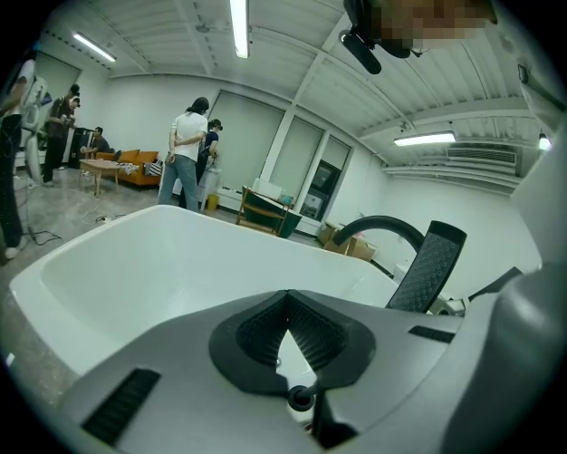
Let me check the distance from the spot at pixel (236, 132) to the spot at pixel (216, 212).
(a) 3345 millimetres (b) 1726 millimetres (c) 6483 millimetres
(b) 1726 millimetres
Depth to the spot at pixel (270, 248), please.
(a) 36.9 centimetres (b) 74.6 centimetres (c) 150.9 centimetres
(b) 74.6 centimetres
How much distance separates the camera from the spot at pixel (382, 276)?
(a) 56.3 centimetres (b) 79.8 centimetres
(b) 79.8 centimetres
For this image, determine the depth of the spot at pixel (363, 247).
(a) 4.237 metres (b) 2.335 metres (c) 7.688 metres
(b) 2.335 metres
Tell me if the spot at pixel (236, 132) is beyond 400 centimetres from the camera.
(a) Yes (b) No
(b) No
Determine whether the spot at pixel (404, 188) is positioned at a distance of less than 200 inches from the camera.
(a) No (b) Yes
(b) Yes
